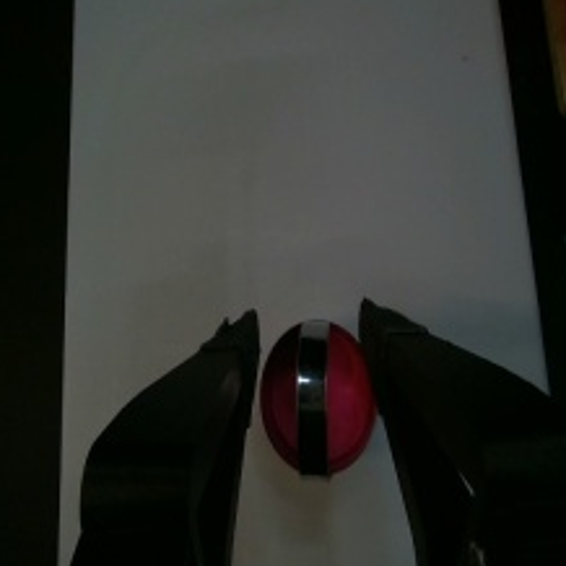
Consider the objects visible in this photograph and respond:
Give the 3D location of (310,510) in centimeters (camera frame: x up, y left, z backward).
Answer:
(-8.8, -1.4, -21.0)

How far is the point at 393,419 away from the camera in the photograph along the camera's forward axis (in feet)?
0.39

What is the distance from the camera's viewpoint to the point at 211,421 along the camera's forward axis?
8.5 cm

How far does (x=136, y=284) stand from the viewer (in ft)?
0.79

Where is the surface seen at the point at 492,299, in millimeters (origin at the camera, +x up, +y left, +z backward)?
(-7, -109, -211)

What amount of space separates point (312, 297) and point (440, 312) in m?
0.07

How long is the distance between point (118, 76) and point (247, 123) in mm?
91

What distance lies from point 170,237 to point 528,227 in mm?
202

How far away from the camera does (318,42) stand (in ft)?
0.80

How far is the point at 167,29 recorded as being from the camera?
260 mm

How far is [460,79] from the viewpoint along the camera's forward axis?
9.02 inches

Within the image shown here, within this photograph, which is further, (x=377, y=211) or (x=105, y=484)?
(x=377, y=211)

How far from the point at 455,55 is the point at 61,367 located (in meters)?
0.27

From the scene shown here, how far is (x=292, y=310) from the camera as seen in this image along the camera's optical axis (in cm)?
22.5

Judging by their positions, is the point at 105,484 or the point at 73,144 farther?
the point at 73,144

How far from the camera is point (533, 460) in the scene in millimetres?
70

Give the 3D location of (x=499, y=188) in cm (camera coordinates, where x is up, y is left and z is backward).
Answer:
(3.9, -11.8, -21.8)

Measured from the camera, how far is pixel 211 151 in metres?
0.24

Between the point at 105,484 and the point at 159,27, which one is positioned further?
the point at 159,27

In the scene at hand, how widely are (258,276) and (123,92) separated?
128 millimetres

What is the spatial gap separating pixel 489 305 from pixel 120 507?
19.6cm
